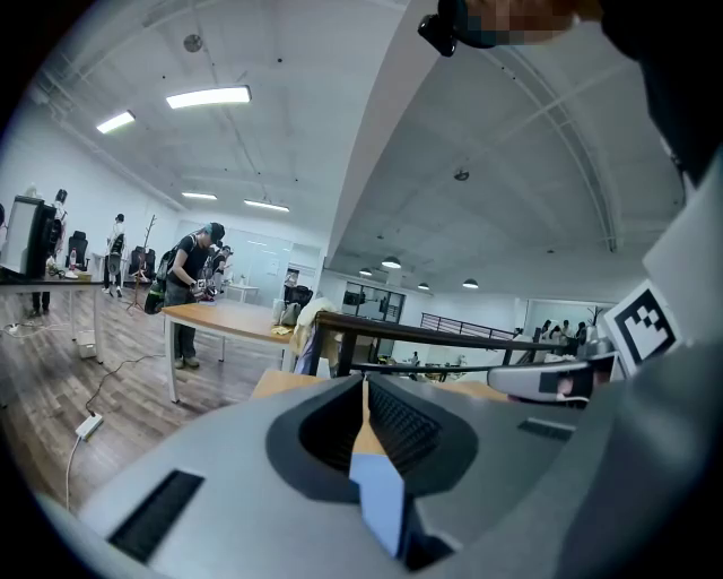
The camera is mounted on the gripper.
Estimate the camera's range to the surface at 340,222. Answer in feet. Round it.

Approximately 8 feet.

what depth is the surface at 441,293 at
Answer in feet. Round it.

Approximately 22 feet.

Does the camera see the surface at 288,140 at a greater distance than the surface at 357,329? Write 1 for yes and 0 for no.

1

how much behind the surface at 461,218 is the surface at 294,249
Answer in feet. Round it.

Approximately 4 feet.

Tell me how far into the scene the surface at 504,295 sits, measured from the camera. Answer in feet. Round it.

Approximately 17 feet.

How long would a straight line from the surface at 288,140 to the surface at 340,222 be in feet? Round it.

Approximately 7 feet.

